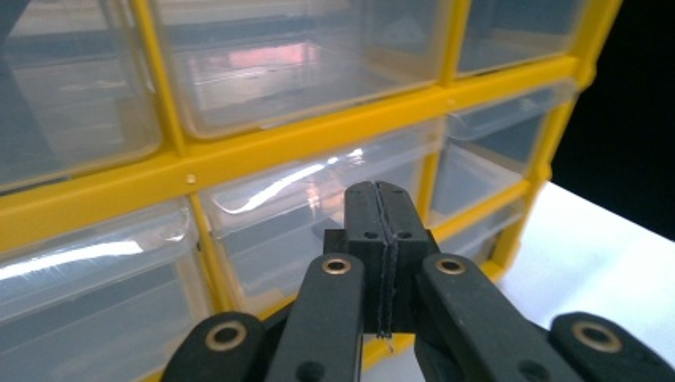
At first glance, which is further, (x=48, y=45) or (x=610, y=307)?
(x=610, y=307)

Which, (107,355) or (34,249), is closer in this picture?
(34,249)

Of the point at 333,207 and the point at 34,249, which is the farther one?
the point at 333,207

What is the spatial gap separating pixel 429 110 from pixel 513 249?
0.211 meters

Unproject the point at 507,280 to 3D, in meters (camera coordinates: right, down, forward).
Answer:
(0.167, 0.089, 0.341)

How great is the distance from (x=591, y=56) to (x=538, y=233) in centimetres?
23.6

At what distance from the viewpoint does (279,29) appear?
0.369 ft

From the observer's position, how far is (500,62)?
187 millimetres

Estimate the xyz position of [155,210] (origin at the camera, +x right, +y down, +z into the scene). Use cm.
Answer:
(-5.8, 0.6, 10.9)

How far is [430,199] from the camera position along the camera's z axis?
21.0 cm

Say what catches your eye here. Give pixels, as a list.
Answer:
- clear drawer (311, 231)

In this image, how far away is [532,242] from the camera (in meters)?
0.386

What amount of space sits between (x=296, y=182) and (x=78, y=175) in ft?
0.225

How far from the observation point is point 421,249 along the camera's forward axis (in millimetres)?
81

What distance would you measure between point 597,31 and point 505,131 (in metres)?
0.078

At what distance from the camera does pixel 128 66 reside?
0.092m

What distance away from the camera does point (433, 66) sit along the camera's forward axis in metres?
0.158

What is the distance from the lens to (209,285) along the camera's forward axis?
14.4cm
